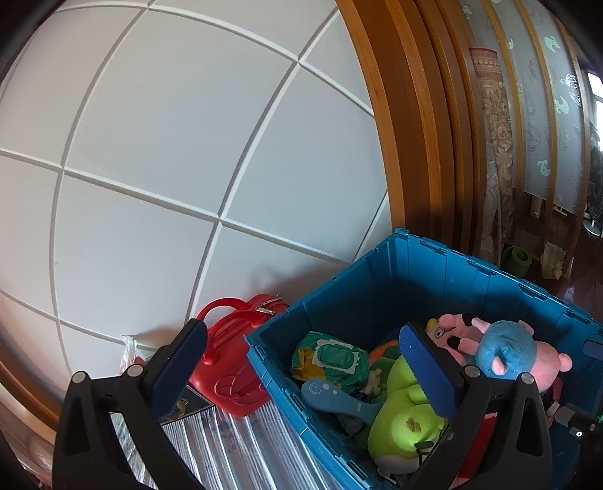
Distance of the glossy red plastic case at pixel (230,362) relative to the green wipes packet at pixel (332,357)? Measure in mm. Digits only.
208
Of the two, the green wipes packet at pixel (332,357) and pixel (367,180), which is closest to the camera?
green wipes packet at pixel (332,357)
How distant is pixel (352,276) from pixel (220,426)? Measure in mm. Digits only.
548
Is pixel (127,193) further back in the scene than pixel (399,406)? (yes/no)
Yes
